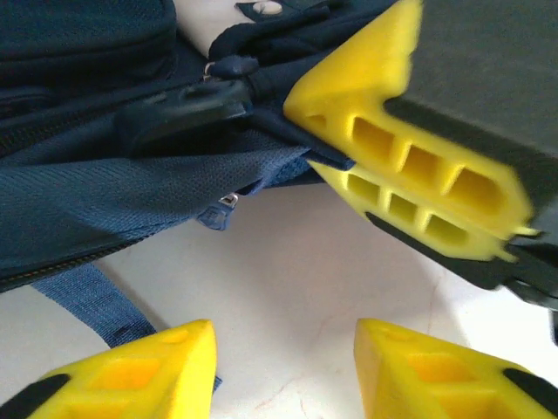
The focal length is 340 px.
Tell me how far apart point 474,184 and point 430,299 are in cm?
28.6

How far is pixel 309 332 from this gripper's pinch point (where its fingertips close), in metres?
0.199

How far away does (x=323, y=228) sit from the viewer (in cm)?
30.6

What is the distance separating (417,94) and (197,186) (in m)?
0.055

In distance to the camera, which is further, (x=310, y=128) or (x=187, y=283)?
(x=187, y=283)

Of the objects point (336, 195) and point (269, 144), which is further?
point (336, 195)

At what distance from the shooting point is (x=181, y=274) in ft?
0.855

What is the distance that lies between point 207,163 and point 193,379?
0.166ft

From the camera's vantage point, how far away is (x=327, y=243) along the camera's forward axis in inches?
11.94

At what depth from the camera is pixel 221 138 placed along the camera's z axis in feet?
0.310

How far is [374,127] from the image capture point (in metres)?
0.078

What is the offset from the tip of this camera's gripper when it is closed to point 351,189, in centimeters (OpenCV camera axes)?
(1.9, -4.0, 0.3)

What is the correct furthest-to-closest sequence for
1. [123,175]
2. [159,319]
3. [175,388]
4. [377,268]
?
[377,268] → [159,319] → [123,175] → [175,388]

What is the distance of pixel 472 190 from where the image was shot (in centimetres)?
7.1

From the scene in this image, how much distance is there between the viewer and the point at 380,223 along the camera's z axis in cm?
9.8

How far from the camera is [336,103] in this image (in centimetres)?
7.6

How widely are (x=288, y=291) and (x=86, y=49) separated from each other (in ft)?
0.740

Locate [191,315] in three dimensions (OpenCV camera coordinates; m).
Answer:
(-0.066, 0.081, 0.255)

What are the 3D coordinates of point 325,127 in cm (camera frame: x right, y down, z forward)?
(1.1, -1.9, 8.4)

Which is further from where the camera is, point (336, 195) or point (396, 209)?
point (336, 195)

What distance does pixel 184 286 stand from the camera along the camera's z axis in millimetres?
259

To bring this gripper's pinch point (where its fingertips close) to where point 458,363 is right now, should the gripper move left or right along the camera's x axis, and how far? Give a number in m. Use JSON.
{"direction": "right", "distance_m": 0.034}

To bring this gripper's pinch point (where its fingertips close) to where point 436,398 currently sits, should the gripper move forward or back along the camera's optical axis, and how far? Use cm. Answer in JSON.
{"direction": "back", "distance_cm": 3.7}

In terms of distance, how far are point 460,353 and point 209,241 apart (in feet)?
0.731

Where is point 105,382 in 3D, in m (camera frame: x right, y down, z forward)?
(-0.034, 0.034, 0.065)

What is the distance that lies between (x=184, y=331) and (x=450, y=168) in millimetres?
70

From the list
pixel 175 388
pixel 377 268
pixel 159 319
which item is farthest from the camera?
pixel 377 268
